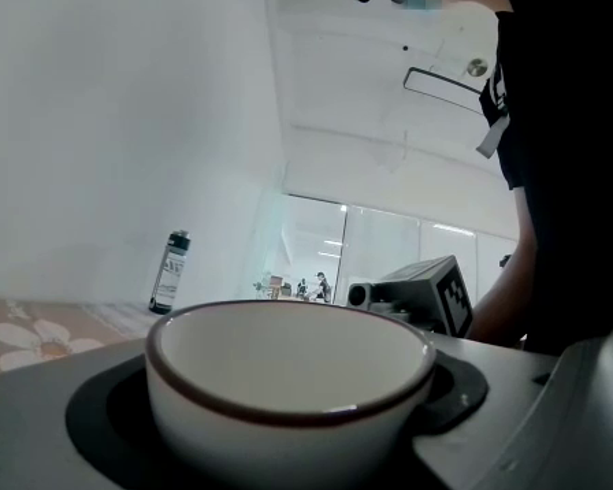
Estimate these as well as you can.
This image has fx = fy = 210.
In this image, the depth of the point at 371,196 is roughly 2.94 meters.
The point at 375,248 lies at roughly 3.03 meters from the camera.
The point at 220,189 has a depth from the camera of 1.01 meters.
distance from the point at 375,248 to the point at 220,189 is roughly 2.53 meters
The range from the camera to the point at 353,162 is 2.92 meters.
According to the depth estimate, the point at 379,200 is 2.94 meters from the camera.
